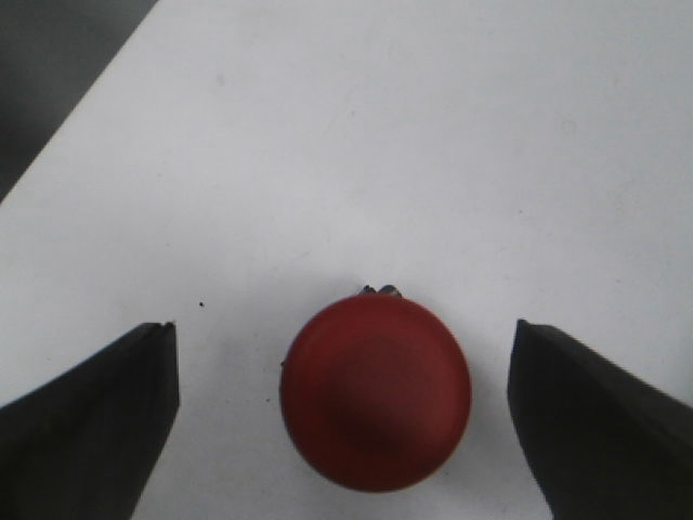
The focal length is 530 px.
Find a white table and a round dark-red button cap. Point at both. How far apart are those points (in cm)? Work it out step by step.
White table: pixel (433, 130), depth ~ 19.3 cm
Round dark-red button cap: pixel (376, 393), depth ~ 10.5 cm
Gap in the image plane ~ 7.4 cm
Depth gap = 19.3 - 10.5 = 8.8 cm
Total distance = sqrt(gap in the image plane**2 + depth gap**2) = sqrt(7.4**2 + 8.8**2) = 11.5 cm
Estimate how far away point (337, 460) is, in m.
0.103
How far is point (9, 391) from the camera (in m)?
0.174
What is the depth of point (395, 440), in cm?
10.4
